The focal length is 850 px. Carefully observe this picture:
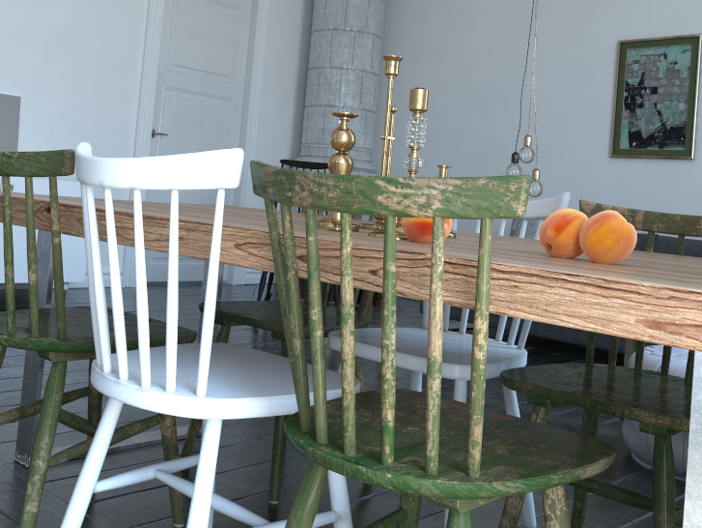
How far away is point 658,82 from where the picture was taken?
5693 millimetres

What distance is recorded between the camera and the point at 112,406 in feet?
5.28

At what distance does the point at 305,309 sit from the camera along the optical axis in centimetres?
253

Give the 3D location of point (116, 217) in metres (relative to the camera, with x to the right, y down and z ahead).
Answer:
(-0.45, -0.09, 1.60)

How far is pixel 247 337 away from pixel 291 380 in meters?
2.98

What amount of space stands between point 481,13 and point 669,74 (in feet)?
5.27

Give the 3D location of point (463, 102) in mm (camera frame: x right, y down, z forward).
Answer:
(899, -1274, 6692)

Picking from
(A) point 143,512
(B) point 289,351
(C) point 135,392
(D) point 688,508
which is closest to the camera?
(D) point 688,508

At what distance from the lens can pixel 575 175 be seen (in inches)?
240

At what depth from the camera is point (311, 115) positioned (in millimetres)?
6921

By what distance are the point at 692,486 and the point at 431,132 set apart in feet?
19.3

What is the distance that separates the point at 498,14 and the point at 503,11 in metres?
0.04

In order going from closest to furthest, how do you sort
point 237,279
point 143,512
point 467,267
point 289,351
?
1. point 467,267
2. point 289,351
3. point 143,512
4. point 237,279

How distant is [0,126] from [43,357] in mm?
3940

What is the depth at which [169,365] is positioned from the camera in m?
1.39

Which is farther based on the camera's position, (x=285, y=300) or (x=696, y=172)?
(x=696, y=172)

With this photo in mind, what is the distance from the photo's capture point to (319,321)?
1.17 meters

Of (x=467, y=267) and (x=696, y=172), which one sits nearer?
(x=467, y=267)

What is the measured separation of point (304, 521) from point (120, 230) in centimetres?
64

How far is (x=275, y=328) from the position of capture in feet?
7.29

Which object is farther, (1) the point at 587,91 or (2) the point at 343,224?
(1) the point at 587,91

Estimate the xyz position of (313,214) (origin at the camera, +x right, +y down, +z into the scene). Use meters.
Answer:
(-0.05, -0.07, 1.15)

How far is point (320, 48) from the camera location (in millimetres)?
6850
